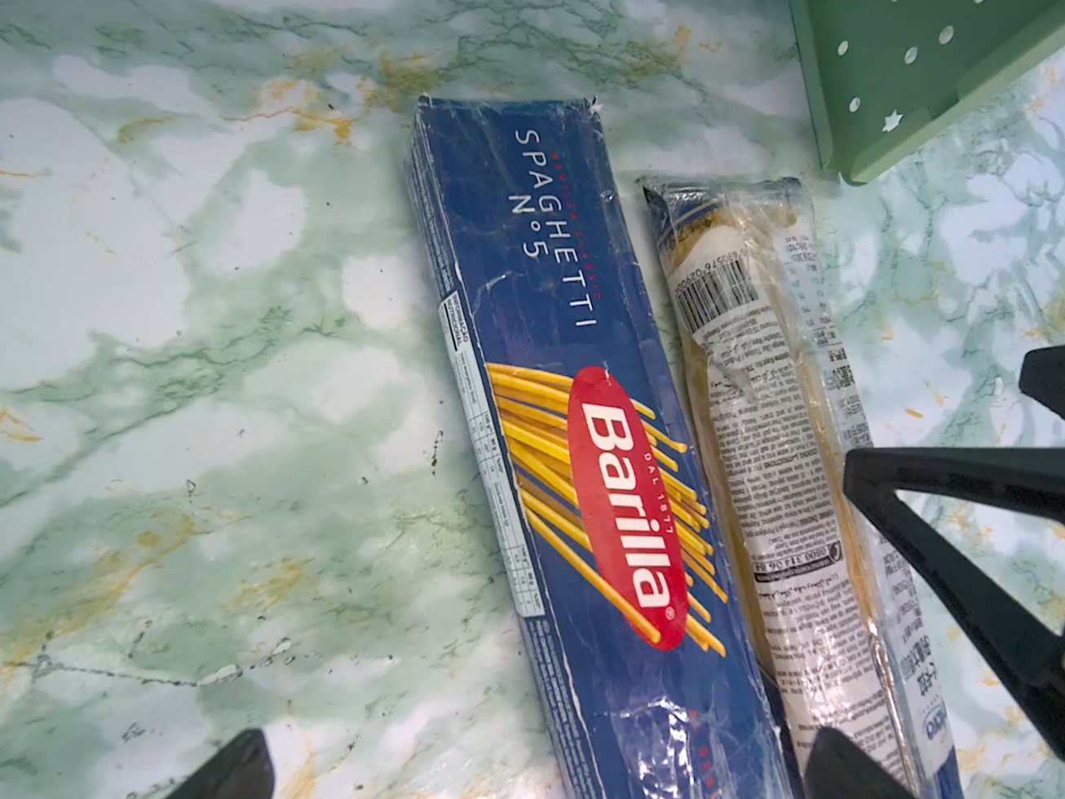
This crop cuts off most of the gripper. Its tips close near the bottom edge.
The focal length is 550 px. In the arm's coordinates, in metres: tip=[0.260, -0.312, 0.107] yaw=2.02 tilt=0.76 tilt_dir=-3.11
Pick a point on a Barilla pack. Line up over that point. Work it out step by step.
Barilla pack: pixel (613, 554)
Going straight down, the gripper lands at: (424, 670)
Gap right in the image ≈ 0.048 m
Gap up in the image ≈ 0.035 m
Image right, in the arm's axes = (cos(yaw), sin(yaw)) = (cos(2.02), sin(2.02)) = (-0.434, 0.901)
Image up, in the arm's axes = (-sin(yaw), cos(yaw)) = (-0.901, -0.434)
Move = gap right * image right + gap up * image up = 0.048 * (-0.434, 0.901) + 0.035 * (-0.901, -0.434) = (-0.052, 0.028) m
Target = tip + move = (0.260, -0.312) + (-0.052, 0.028) = (0.208, -0.284) m
Distance to move = sqrt((-0.052)^2 + 0.028^2) = 0.059 m
Lined up before moving (within 0.02 m)? 0.059 >= 0.02, so no
